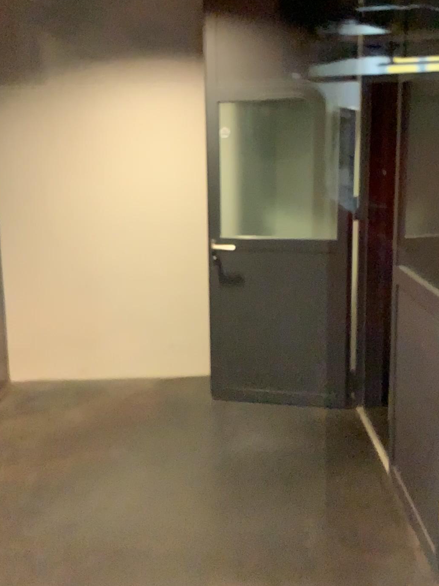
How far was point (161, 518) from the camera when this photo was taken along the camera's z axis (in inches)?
119

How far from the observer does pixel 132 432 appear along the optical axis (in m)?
3.93

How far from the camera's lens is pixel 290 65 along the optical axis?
157 inches

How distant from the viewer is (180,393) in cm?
453

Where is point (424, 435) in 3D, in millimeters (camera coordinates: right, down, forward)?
(781, 540, 2635)

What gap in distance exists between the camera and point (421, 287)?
2739 mm

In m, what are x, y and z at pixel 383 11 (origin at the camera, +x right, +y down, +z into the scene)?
(0.74, -1.27, 3.07)

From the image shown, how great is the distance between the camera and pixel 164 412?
421 cm

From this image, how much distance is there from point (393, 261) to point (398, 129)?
1.99 feet

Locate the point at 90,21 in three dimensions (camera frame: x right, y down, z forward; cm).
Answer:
(-82, -174, 437)

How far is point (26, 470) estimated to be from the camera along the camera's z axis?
140 inches

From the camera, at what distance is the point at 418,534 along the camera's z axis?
2.74 m

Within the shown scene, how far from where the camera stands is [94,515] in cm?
310

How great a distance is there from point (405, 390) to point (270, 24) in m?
2.32
